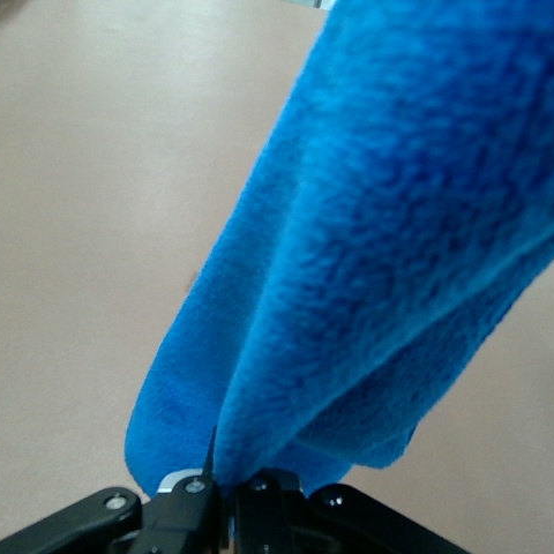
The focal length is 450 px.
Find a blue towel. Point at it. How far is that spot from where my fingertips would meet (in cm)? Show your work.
Where the fingertips would meet: at (238, 451), depth: about 16.4 cm
Blue towel: at (451, 139), depth: about 7.1 cm
Forward = object depth - fingertip depth = 7.1 - 16.4 = -9.3 cm
Right of the fingertips: about 4.0 cm
Down from the fingertips: about -8.5 cm
Distance = sqrt(forward^2 + right^2 + down^2) = sqrt((-9.3)^2 + 4.0^2 + (-8.5)^2) = 13.2 cm
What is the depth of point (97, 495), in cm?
11.2
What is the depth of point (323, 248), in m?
0.083
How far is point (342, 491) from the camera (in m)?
0.111
